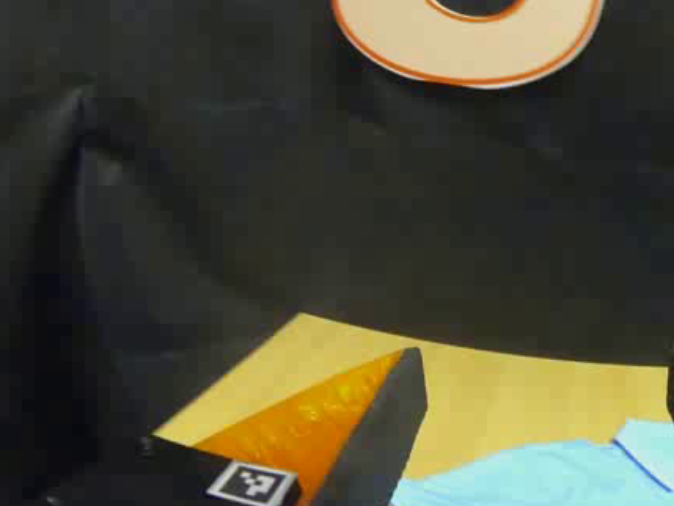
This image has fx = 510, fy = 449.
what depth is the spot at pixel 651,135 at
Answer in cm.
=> 39.7 centimeters or so.
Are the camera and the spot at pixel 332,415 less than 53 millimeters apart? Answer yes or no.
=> no
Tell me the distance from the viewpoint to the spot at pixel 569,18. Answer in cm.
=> Approximately 37.1 centimeters.
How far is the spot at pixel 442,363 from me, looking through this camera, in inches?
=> The spot at pixel 442,363 sits about 25.6 inches away.
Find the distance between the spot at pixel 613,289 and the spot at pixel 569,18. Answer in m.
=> About 0.354 meters apart.
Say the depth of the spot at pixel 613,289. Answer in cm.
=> Roughly 51.9 centimeters from the viewpoint.
